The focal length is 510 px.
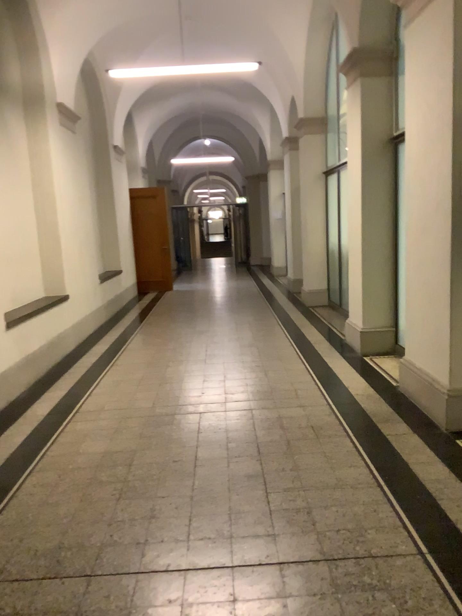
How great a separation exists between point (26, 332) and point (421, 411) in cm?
357

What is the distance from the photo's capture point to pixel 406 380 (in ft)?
13.1

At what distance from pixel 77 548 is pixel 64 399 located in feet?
7.04

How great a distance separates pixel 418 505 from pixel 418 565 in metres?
0.45

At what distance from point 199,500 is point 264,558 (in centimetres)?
58

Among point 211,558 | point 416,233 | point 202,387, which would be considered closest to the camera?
point 211,558

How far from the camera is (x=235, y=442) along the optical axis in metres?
3.37

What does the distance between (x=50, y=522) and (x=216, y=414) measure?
1570 millimetres

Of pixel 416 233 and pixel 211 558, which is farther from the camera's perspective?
pixel 416 233

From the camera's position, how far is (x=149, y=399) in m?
4.28

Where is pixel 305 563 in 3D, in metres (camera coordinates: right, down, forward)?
(0.31, 1.09, 2.16)

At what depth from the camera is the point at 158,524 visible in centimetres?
249

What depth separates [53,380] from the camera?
4836 millimetres

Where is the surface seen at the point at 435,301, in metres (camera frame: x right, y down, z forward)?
(1.42, -0.04, 3.56)

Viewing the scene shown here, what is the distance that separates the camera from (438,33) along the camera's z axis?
319 cm

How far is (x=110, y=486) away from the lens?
2889 mm

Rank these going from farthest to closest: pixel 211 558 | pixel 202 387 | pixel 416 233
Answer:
pixel 202 387
pixel 416 233
pixel 211 558

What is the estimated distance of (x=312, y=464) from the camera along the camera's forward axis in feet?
9.90

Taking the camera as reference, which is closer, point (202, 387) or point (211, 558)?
point (211, 558)

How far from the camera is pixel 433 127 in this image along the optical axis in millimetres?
3393

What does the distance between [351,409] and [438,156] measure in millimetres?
1880

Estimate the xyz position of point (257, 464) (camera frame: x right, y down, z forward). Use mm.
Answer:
(152, 944, 3049)
